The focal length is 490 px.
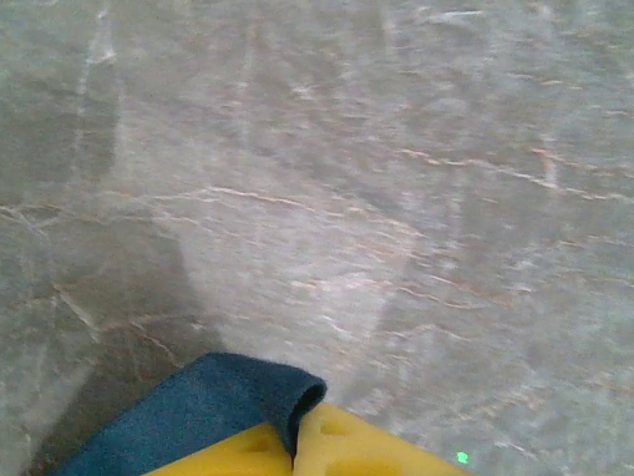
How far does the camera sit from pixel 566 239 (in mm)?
195

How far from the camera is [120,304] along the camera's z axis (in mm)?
117

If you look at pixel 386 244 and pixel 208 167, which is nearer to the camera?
pixel 208 167

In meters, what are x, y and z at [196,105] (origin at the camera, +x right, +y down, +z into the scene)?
(-0.029, -0.032, 0.117)

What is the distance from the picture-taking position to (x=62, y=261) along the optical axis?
10.9 centimetres

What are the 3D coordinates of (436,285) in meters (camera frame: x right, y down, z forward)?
(0.040, 0.016, 0.167)

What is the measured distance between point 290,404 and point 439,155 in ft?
0.343

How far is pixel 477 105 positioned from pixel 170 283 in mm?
110

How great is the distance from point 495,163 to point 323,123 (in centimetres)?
6.7

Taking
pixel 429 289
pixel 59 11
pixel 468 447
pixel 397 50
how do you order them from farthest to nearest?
pixel 468 447, pixel 429 289, pixel 397 50, pixel 59 11

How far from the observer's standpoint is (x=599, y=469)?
0.797ft

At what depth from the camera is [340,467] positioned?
0.066m

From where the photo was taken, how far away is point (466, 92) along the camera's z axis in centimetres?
15.7

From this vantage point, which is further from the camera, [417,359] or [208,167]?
[417,359]

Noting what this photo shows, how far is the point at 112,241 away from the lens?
0.114m

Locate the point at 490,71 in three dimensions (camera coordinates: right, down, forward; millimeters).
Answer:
(55, -53, 160)

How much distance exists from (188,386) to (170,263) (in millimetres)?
31

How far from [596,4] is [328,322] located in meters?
0.145

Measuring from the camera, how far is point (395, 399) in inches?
6.60

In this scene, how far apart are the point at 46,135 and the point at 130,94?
0.020 meters

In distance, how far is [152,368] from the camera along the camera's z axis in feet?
0.407

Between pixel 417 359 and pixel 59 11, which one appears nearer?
pixel 59 11

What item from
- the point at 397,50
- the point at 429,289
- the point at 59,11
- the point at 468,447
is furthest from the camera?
the point at 468,447
